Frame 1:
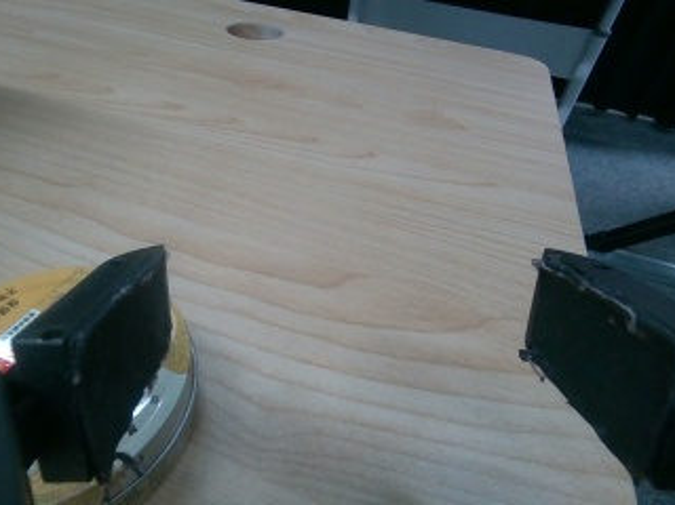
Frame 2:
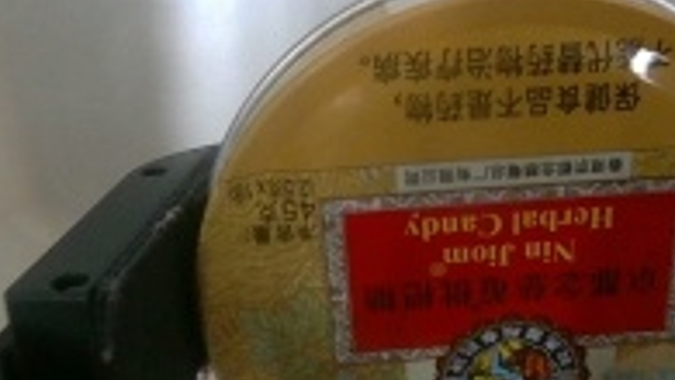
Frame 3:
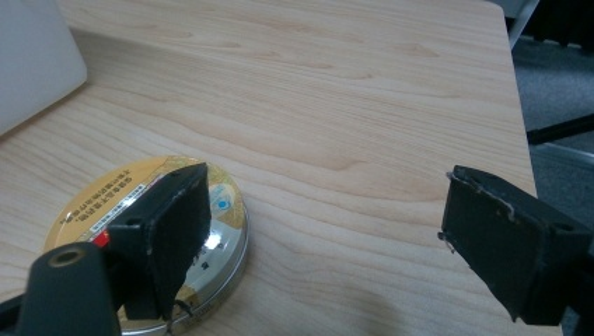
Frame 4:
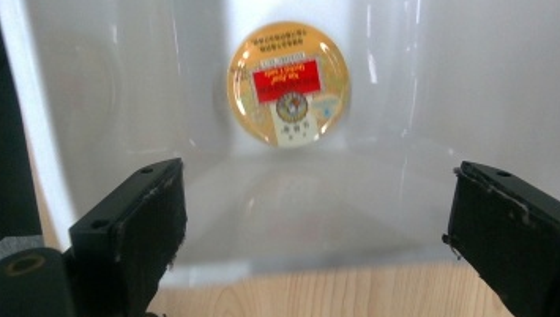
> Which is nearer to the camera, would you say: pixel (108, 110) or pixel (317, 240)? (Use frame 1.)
pixel (317, 240)
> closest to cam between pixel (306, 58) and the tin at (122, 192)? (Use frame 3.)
tin at (122, 192)
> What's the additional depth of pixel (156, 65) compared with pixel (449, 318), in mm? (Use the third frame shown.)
120
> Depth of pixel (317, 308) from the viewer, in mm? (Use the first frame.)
166
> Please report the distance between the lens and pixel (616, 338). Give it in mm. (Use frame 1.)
75
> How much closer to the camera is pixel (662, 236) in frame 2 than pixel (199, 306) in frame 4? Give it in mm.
185
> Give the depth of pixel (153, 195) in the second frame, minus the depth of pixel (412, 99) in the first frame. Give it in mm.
-233
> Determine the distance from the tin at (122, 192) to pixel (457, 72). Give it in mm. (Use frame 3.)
253
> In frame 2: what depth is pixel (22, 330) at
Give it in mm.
69
